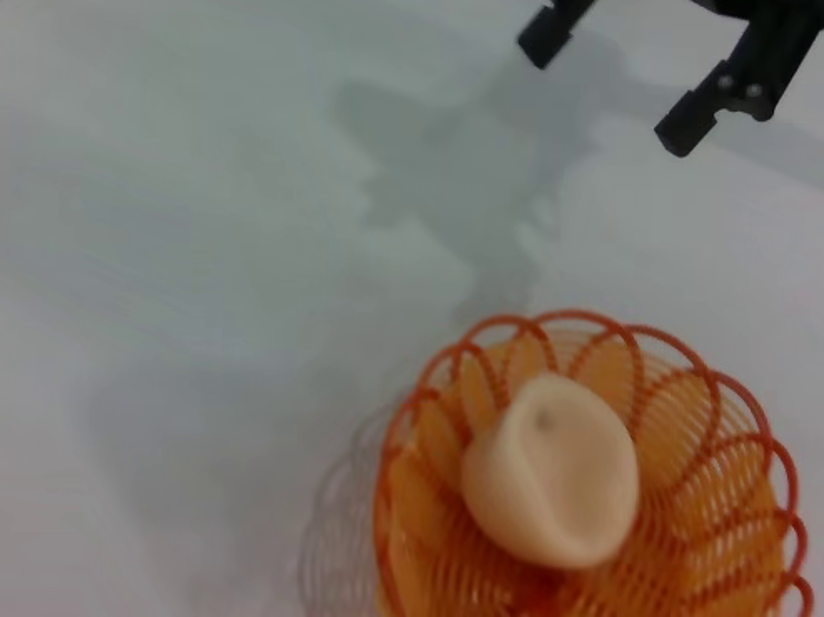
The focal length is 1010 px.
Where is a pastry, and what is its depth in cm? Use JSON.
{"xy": [551, 472], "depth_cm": 33.9}
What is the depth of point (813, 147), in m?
0.62
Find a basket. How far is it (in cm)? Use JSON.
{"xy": [748, 451], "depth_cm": 36.2}
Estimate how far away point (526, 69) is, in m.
0.63
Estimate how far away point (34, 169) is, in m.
0.47
